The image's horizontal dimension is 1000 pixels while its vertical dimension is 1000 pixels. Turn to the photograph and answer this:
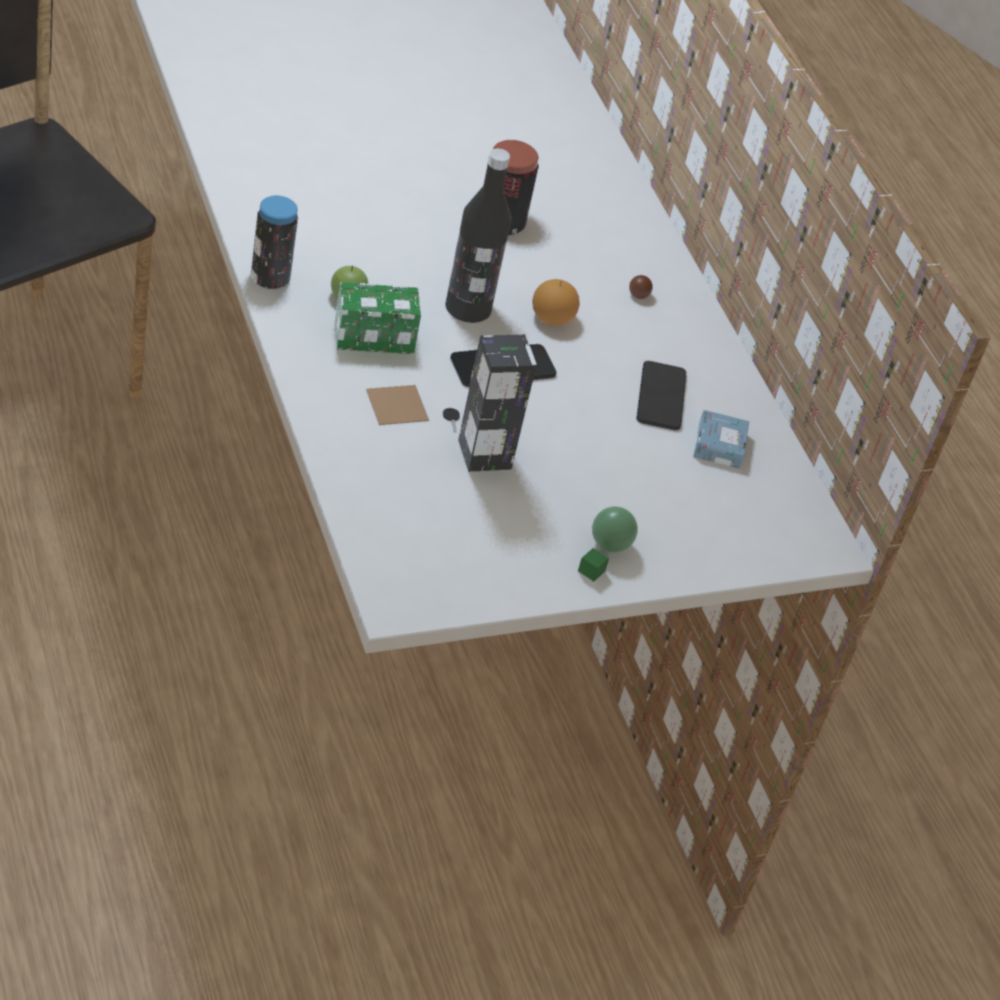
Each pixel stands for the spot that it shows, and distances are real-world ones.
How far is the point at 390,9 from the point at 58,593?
1275 millimetres

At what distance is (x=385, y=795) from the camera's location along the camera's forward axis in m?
3.917

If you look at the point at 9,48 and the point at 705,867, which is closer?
the point at 705,867

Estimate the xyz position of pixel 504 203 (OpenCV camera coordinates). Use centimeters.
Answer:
(0.7, -45.3, 328.4)

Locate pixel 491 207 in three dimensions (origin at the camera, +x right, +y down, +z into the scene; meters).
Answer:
(-0.013, -0.445, 3.273)

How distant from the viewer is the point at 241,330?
474.9cm

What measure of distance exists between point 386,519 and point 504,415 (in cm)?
22.8

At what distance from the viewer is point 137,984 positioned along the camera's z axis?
355.7cm

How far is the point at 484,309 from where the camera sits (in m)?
3.405

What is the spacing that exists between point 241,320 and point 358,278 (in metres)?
1.453

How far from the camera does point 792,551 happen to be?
317.0cm

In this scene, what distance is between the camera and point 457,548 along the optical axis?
3059 millimetres

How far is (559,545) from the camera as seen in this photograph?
10.163 ft

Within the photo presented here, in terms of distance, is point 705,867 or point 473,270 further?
point 705,867

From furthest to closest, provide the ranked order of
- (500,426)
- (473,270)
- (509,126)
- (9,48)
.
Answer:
(9,48) → (509,126) → (473,270) → (500,426)

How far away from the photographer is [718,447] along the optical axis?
10.705 ft

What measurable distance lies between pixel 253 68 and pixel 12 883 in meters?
1.478
